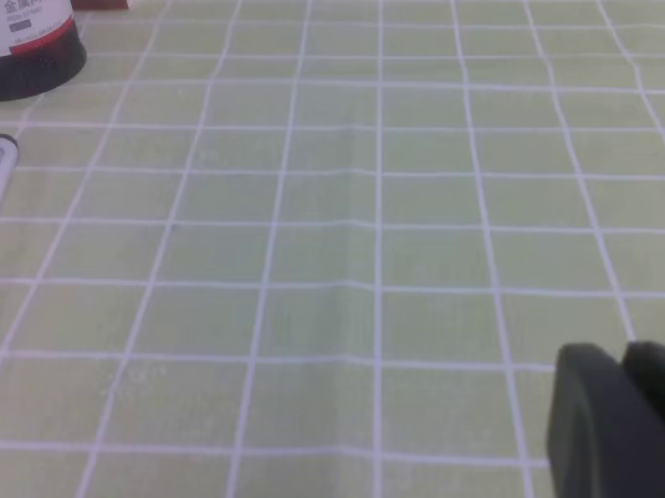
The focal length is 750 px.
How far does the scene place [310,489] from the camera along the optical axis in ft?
0.777

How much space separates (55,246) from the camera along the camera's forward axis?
325 mm

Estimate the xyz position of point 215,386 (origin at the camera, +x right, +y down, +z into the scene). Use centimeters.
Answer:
(-4.2, 4.9, 26.7)

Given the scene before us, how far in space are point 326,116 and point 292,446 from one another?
204 millimetres

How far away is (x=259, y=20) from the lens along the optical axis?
487 millimetres

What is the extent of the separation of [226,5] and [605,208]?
0.289 meters

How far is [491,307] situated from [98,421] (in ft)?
0.496

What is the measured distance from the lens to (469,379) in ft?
0.883

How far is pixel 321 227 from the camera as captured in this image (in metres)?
0.332

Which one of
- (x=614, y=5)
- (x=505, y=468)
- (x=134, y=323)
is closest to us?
(x=505, y=468)

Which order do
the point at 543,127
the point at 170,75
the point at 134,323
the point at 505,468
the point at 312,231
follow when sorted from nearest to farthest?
the point at 505,468 < the point at 134,323 < the point at 312,231 < the point at 543,127 < the point at 170,75

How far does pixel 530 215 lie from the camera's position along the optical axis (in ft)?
1.106

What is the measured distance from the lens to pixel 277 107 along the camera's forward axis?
1.339ft

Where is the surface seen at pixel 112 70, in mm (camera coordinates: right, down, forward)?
(-127, -103, 440)

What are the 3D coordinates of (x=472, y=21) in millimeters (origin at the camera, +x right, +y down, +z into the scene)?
(88, -142, 482)

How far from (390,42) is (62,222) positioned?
0.753ft

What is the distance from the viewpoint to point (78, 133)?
1.280 ft

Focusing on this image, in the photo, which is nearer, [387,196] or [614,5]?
[387,196]

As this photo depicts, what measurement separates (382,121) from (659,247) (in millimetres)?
150

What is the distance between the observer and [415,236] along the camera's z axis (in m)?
0.327

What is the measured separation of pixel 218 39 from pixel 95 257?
0.202 metres

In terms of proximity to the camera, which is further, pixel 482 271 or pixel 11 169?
pixel 11 169

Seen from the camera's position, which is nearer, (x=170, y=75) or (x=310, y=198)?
(x=310, y=198)
